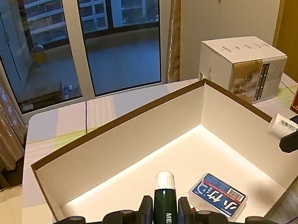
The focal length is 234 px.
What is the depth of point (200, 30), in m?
1.103
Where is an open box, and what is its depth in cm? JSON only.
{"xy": [140, 129], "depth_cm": 39.3}
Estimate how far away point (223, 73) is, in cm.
49.0
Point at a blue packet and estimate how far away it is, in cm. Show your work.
Position in the image: (217, 196)
Endpoints: (194, 185), (240, 213)
Apparent size = √((240 − 194)² + (213 − 185)²) = 54 px
Actual size ≈ 8.5 cm
Distance from the camera = focal length × actual size / apparent size = 234 × 8.5 / 54 = 36.8 cm
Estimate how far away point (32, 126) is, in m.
0.511
